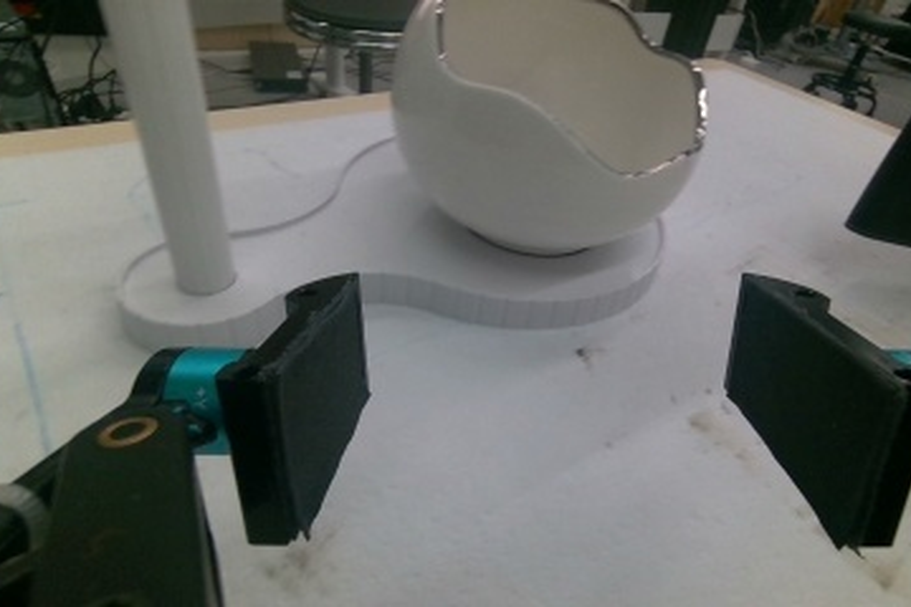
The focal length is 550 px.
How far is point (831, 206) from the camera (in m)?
0.375
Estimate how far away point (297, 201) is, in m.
0.259
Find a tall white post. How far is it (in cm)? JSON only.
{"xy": [150, 24], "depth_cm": 14.4}
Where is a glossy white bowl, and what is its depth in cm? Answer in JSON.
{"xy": [522, 160], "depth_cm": 19.0}
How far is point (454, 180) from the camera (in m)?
0.210
